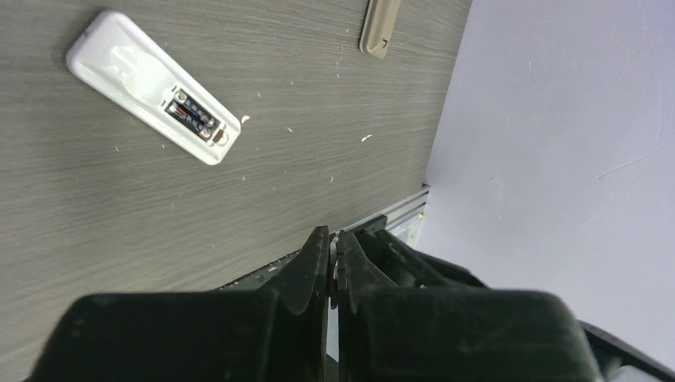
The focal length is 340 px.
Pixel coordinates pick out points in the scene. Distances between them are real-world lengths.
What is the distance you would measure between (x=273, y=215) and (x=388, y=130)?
0.857 ft

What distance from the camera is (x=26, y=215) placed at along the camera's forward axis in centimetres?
22.3

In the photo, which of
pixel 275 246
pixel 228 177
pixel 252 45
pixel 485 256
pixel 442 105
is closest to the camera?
pixel 252 45

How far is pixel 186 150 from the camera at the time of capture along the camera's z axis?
0.978 ft

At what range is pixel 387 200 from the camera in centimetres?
67.3

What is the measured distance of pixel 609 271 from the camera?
2.099 feet

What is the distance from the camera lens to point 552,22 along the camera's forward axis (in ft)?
1.98

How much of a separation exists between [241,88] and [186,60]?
0.189ft

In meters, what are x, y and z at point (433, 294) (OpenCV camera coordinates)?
(0.010, 0.010, 0.034)

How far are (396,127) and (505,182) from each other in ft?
0.95

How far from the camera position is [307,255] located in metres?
0.11

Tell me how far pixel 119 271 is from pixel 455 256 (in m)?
0.71

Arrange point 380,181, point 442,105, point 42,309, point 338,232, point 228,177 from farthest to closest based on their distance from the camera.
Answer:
1. point 442,105
2. point 380,181
3. point 338,232
4. point 228,177
5. point 42,309

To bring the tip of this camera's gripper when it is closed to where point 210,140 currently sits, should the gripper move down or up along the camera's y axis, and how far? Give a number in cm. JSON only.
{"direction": "up", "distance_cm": 6.2}

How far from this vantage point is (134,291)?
0.31m

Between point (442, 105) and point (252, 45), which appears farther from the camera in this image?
point (442, 105)

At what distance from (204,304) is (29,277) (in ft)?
0.96

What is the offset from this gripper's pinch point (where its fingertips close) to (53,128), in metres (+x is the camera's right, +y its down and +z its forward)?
(-0.179, -0.059, 0.069)

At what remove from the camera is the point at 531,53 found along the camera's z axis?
2.073 ft

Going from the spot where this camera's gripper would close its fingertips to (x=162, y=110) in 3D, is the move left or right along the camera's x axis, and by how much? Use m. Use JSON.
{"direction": "left", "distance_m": 0.124}

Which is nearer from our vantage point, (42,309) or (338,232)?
(42,309)

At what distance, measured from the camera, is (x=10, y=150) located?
0.21m

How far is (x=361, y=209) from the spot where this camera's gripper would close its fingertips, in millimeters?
453

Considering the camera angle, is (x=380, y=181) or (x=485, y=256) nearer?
(x=380, y=181)

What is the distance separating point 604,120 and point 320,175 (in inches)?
20.23

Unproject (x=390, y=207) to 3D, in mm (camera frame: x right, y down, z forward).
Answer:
(107, 31, 698)

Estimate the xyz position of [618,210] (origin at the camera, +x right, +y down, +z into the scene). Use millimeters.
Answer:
(504, 33, 609)
